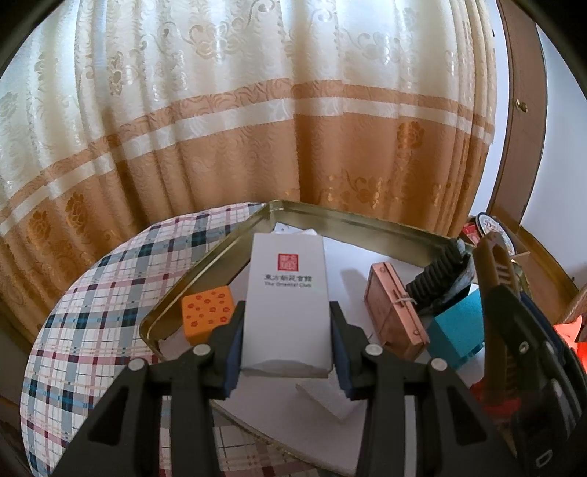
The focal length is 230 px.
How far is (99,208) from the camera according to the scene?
1.192 feet

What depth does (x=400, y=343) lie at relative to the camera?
0.121 metres

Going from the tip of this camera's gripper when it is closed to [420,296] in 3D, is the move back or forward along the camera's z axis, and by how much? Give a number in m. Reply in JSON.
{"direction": "forward", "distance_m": 0.022}

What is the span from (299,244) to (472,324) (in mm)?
139

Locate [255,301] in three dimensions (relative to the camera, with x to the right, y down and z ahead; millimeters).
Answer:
(-15, 24, 103)

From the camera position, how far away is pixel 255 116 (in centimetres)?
28.7

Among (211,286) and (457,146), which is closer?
(211,286)

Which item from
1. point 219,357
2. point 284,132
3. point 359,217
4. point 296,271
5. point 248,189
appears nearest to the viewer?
point 219,357

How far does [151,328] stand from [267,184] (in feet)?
0.931

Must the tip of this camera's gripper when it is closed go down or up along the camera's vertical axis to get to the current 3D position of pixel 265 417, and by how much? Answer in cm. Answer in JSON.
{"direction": "down", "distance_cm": 7.8}

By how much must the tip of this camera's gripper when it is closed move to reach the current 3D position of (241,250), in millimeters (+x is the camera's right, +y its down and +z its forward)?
(-46, -35, 93)

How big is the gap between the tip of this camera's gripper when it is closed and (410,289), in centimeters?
10.6

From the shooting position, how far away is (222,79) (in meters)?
0.253

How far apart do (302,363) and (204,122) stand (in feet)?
1.099

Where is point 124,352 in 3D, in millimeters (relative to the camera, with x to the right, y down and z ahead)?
(-161, 100, 162)

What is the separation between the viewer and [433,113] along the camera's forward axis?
37.2cm

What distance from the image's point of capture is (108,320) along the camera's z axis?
0.616ft

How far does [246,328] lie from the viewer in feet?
0.311

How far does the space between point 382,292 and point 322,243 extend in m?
0.062

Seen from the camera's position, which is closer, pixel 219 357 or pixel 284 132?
pixel 219 357

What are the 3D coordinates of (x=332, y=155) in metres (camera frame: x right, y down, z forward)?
(0.082, -0.171, 0.372)

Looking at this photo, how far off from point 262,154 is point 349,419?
13.57 inches

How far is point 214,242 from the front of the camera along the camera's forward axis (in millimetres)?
277

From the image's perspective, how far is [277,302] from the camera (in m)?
0.103

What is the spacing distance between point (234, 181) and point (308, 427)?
1.147ft

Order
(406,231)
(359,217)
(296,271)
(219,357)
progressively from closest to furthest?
1. (219,357)
2. (296,271)
3. (406,231)
4. (359,217)

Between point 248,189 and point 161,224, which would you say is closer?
point 161,224
